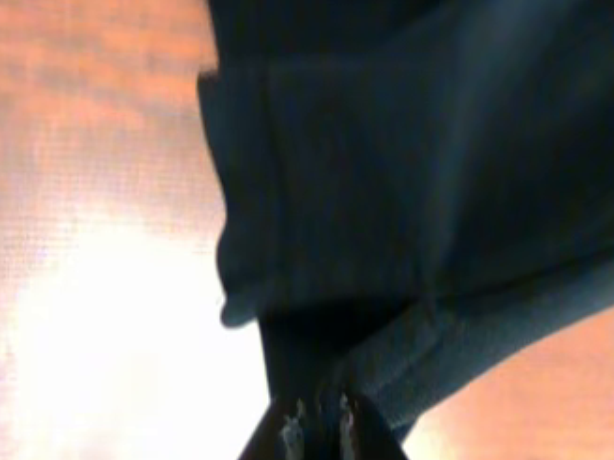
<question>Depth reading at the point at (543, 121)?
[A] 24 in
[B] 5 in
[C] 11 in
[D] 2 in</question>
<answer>[C]</answer>
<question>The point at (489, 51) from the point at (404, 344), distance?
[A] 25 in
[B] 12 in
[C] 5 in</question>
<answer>[C]</answer>
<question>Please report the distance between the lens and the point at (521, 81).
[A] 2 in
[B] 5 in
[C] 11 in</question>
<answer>[C]</answer>
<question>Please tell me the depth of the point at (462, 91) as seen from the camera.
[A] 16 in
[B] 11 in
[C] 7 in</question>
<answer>[B]</answer>
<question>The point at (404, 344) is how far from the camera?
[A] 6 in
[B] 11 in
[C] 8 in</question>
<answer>[B]</answer>
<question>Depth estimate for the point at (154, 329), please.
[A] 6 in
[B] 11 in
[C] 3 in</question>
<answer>[B]</answer>
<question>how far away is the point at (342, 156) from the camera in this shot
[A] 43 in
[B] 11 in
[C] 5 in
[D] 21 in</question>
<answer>[B]</answer>
